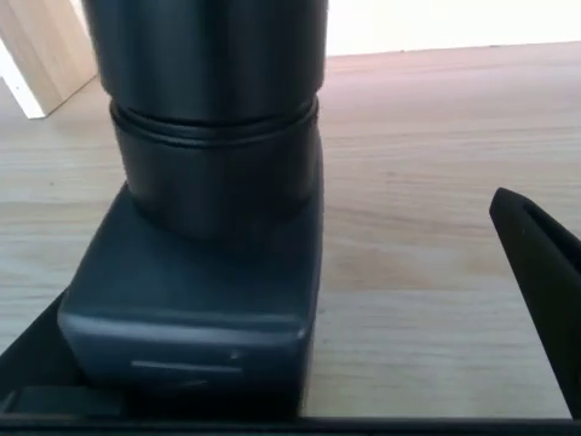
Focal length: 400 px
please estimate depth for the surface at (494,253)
175 mm
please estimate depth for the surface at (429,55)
325 mm
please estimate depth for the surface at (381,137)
248 mm
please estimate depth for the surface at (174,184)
61 mm
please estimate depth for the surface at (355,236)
192 mm
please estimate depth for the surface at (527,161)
220 mm
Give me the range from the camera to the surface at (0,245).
221 mm
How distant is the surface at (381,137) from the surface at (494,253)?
105 mm
